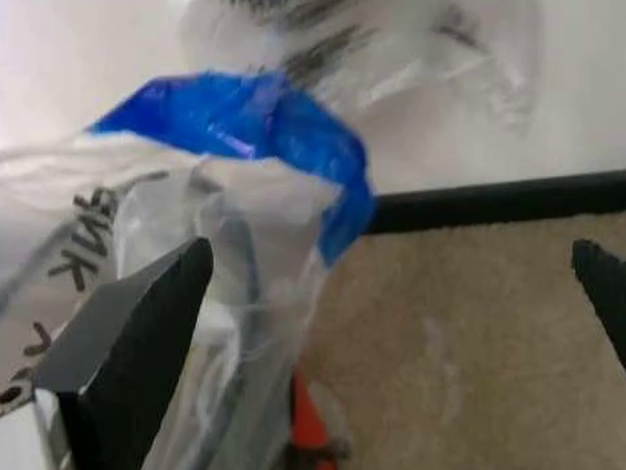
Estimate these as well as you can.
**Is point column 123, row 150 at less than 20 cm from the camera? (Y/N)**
N

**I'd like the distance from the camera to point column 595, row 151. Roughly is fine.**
44 cm

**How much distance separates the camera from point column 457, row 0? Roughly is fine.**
35 cm

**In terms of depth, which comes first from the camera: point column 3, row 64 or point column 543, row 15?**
point column 543, row 15

